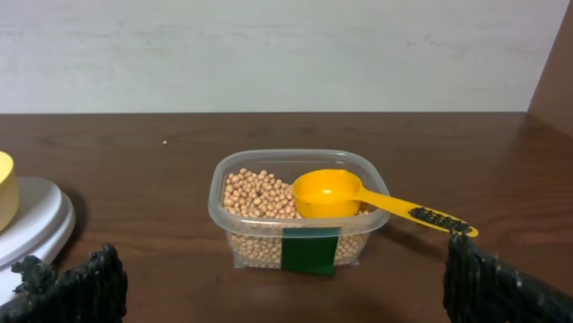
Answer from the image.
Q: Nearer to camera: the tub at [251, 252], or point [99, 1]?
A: The tub at [251, 252]
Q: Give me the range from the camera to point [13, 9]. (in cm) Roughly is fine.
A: 49 cm
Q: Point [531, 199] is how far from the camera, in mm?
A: 407 mm
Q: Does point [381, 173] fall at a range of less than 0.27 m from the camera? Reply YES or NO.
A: NO
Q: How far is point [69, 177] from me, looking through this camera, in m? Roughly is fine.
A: 0.41 m
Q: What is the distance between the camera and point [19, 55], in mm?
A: 525 mm
